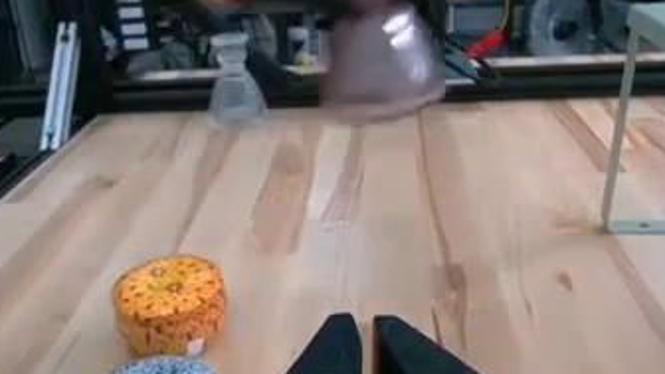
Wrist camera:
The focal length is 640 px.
[INFO] pixel [582, 281] depth estimate: 40.1 cm.
[INFO] estimated depth of pixel [495, 135]: 63.8 cm.
[INFO] pixel [586, 353] distance from lens: 33.9 cm.
[INFO] pixel [325, 188] depth: 54.8 cm.
[INFO] pixel [533, 315] depth (from camera): 37.3 cm.
[INFO] camera depth of pixel [40, 155]: 66.7 cm.
[INFO] measured depth of pixel [438, 264]: 42.9 cm.
